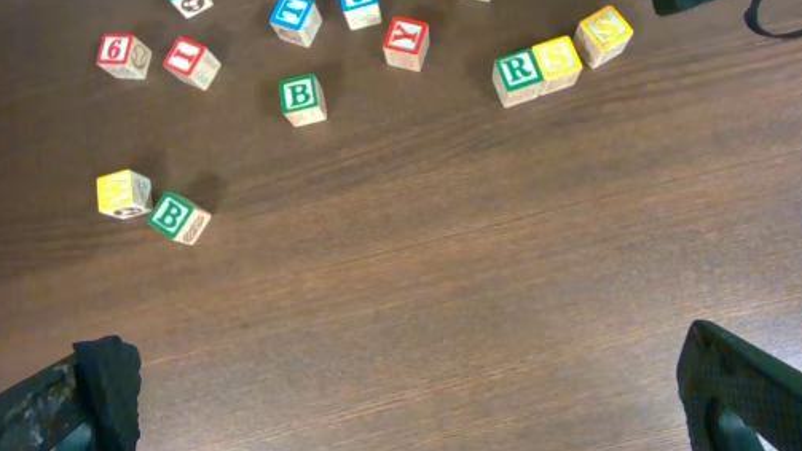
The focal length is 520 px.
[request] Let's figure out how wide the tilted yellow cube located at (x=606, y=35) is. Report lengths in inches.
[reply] about 1.4 in
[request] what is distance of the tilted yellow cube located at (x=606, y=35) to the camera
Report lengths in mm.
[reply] about 394 mm
